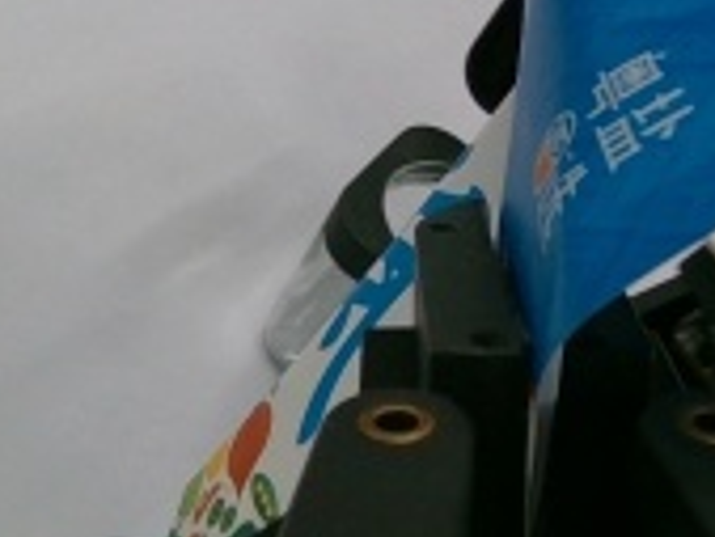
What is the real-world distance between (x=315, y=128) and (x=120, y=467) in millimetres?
190

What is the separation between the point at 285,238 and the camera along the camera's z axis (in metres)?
0.38

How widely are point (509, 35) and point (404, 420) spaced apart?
0.855ft

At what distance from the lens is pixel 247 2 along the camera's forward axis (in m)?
0.46

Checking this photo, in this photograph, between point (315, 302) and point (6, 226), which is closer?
point (315, 302)

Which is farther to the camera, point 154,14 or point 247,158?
point 154,14

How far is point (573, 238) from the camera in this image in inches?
3.18

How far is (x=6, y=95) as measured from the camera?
1.208 feet

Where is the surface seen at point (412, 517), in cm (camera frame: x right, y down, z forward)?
(0.4, 1.7, 6.4)

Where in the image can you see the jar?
[357, 238]

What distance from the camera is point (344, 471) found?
0.225 ft

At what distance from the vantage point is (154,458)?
302 mm

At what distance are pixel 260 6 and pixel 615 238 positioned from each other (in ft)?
1.36

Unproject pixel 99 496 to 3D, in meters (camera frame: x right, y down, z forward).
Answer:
(-0.079, 0.071, 0.288)

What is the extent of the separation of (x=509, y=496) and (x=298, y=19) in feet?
1.37

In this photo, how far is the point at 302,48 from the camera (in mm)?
457

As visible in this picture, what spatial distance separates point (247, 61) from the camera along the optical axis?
43.5cm

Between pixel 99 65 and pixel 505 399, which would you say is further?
pixel 99 65
